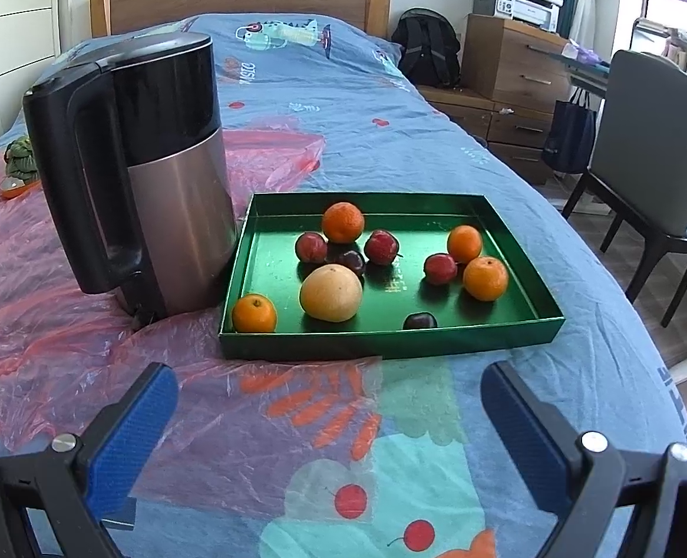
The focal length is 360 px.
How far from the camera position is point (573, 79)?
3.619 feet

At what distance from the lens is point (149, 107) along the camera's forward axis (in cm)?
19.1

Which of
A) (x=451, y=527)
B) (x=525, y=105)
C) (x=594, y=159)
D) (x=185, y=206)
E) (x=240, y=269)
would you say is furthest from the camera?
(x=525, y=105)

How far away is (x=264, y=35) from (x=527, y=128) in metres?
1.31

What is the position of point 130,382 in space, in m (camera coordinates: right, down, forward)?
(-0.160, 0.081, 0.234)

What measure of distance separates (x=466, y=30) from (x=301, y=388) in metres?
1.99

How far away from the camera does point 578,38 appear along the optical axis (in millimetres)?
1307

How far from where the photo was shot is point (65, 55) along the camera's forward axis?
3.180ft

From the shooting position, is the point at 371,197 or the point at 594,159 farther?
the point at 594,159

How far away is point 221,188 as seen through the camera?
287 millimetres

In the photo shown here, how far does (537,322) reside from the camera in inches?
10.99

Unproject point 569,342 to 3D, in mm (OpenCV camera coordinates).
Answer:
(213, 62, 291)

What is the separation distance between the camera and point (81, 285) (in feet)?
0.65

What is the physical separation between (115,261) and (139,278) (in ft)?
0.14

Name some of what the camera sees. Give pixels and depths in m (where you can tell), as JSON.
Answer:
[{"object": "green tray", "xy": [517, 333], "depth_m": 0.284}, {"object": "dark plum", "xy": [419, 321], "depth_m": 0.289}, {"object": "chair", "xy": [658, 171]}, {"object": "large yellow grapefruit", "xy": [331, 293], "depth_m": 0.294}]

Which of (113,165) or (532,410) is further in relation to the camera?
(113,165)

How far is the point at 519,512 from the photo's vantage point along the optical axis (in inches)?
7.28

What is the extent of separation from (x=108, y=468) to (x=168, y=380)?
0.04 m
